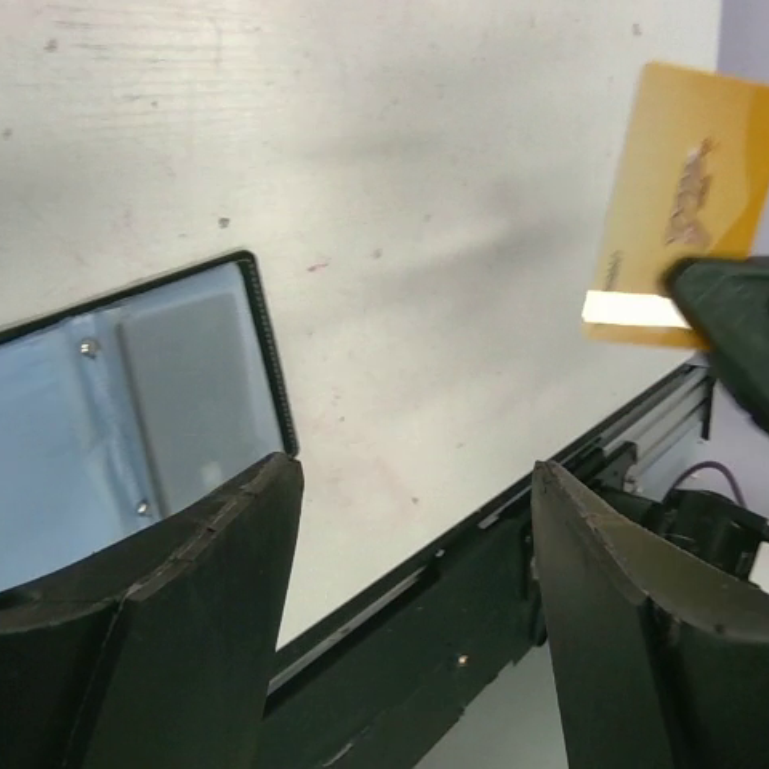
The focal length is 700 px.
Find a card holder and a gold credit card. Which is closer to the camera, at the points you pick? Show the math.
Card holder: at (32, 441), depth ≈ 24.7 cm
Gold credit card: at (712, 119), depth ≈ 20.6 cm
Depths: 20.6 < 24.7
Closer: gold credit card
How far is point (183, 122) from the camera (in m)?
0.270
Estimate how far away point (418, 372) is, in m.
0.412
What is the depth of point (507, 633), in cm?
55.8
